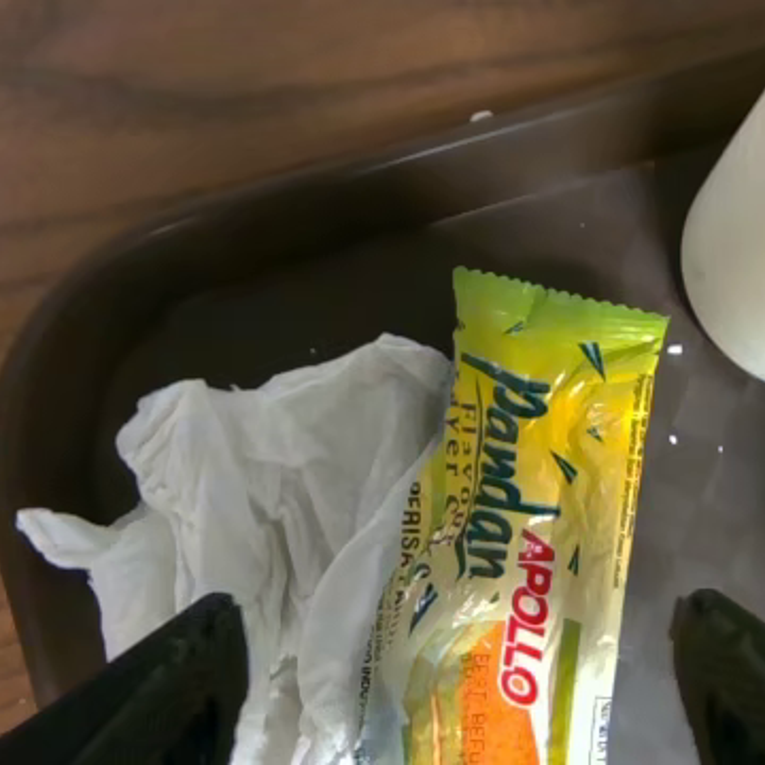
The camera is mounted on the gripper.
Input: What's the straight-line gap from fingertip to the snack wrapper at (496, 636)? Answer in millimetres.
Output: 27
